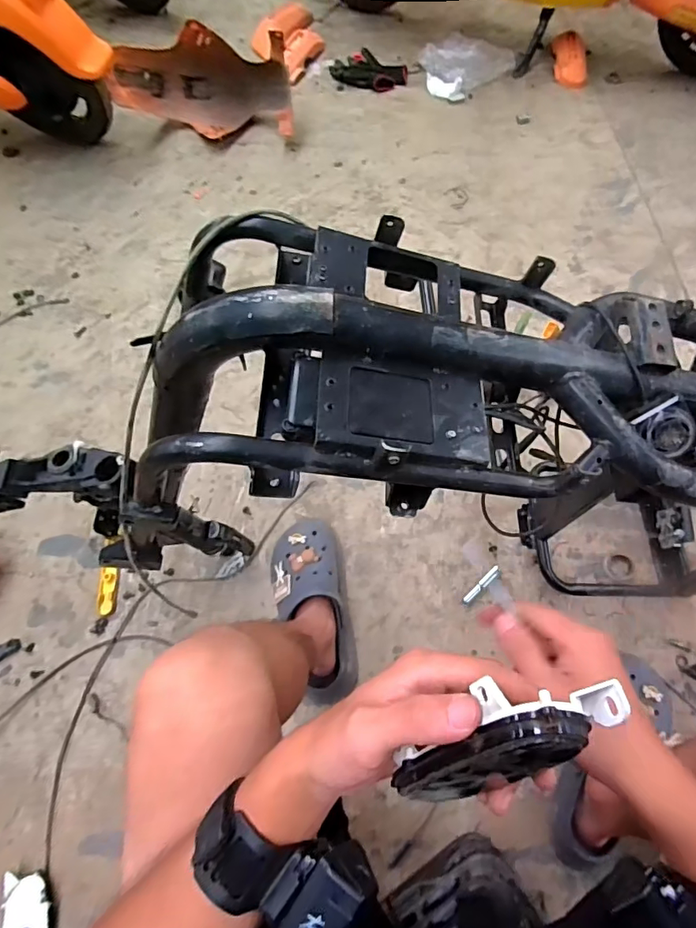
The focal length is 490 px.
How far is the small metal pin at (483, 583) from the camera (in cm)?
79.4
